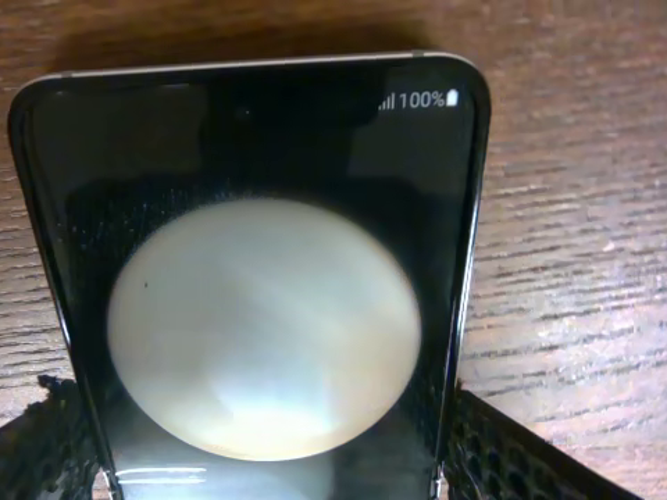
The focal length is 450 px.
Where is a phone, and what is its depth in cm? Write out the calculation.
Location: (249, 278)
Opposite edges: (47, 275), (468, 275)
Size in pixels = 468 - 47 = 421 px
Actual size ≈ 7.4 cm
Depth = focal length · actual size / size in pixels = 450 · 7.4 / 421 = 7.9 cm
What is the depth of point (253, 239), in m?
0.074
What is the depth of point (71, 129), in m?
0.069
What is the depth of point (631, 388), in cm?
9.1
